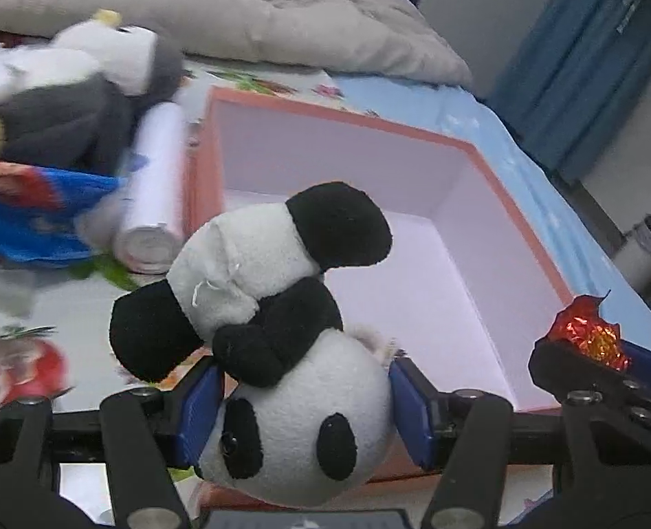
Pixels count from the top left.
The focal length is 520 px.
closer to viewer the spot at (520, 313) vs the panda plush at pixel (282, 361)	The panda plush at pixel (282, 361).
lens-to-spot at (606, 381) distance	6 inches.
the spot at (606, 381)–the panda plush at pixel (282, 361) distance	5 inches.
